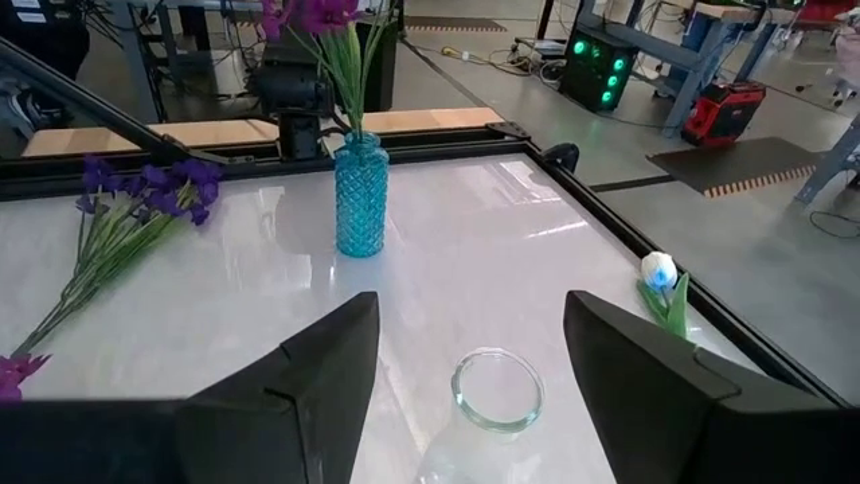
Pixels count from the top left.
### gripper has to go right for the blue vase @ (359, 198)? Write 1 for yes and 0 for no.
0

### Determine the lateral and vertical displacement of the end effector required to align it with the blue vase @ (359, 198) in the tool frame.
left: 8.2 cm; down: 6.1 cm

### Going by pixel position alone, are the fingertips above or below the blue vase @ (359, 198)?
below

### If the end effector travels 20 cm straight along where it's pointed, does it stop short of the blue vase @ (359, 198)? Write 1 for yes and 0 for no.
1

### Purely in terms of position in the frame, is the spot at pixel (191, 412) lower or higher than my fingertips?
lower

